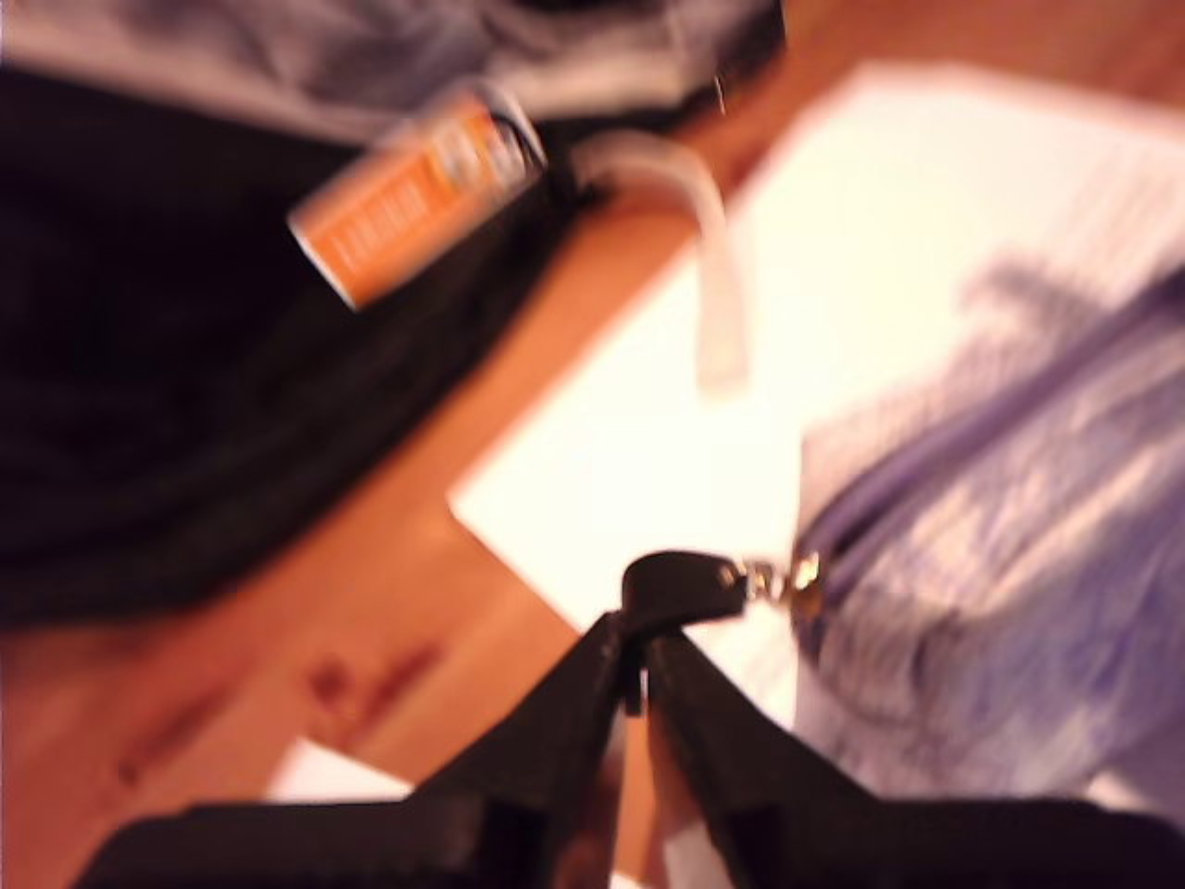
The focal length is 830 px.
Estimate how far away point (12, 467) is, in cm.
27.6
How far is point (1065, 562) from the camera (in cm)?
19.3
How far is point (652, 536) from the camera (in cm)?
24.2
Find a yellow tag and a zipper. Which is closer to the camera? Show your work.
Yellow tag: pixel (400, 204), depth ≈ 34.5 cm
Zipper: pixel (854, 528), depth ≈ 21.8 cm
Comparison: 21.8 < 34.5
Closer to the camera: zipper
